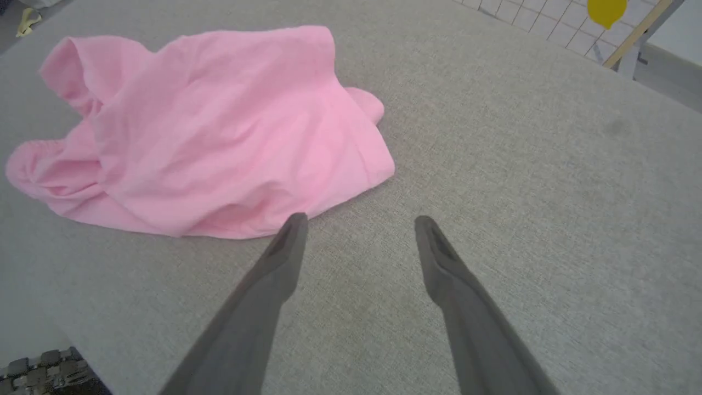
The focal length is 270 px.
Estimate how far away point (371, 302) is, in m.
0.176
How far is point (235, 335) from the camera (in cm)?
6.2
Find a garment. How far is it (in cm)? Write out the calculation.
Location: (225, 140)
Opposite edges: (193, 35), (203, 235)
Size in the image = sqrt((203 - 193)^2 + (235 - 35)^2) = 200 px
True size: about 12.7 cm
Depth = focal length * true size / size in the image = 270 * 12.7 / 200 = 17.1 cm
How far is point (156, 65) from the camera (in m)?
0.150
